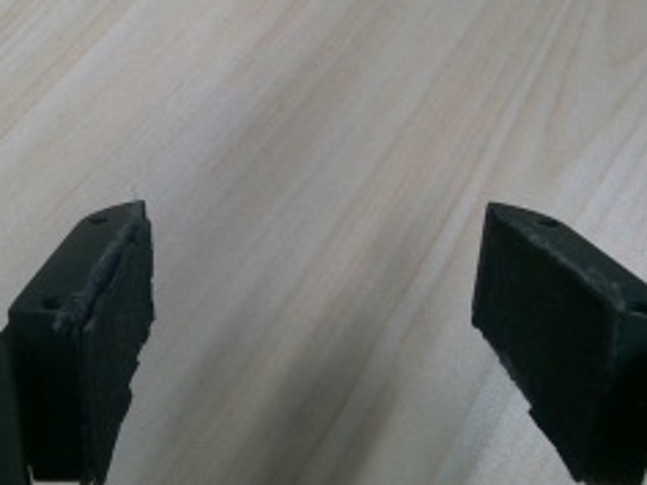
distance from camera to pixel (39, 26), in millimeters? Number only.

156

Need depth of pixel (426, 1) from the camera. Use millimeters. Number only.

170

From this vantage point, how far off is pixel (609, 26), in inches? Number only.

6.8

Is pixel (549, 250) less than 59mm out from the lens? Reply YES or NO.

NO

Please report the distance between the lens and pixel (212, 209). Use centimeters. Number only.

14.4

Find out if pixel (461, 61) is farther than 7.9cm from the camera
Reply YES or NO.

YES

